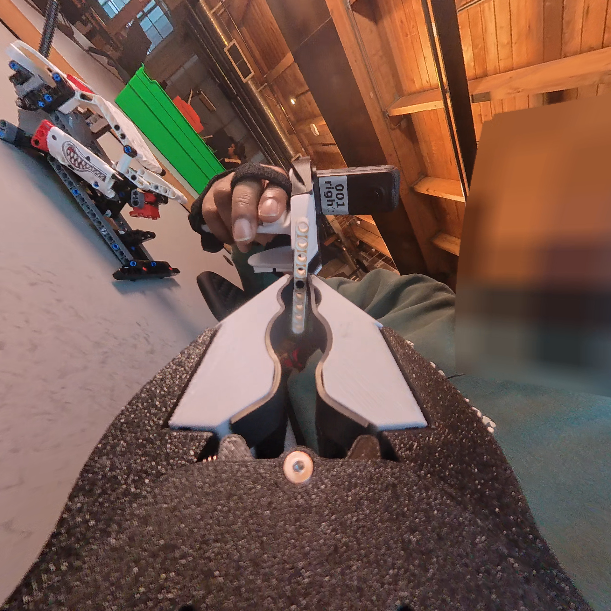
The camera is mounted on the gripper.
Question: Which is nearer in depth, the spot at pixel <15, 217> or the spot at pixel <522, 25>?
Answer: the spot at pixel <15, 217>

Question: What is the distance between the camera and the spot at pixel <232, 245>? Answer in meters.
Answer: roughly 0.35 m

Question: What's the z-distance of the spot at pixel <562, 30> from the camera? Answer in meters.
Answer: roughly 1.93 m

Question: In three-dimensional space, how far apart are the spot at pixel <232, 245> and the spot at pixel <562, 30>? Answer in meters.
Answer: roughly 3.26 m

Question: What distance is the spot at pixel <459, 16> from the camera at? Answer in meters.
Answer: roughly 2.41 m

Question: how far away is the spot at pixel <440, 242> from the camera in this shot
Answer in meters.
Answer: roughly 4.89 m

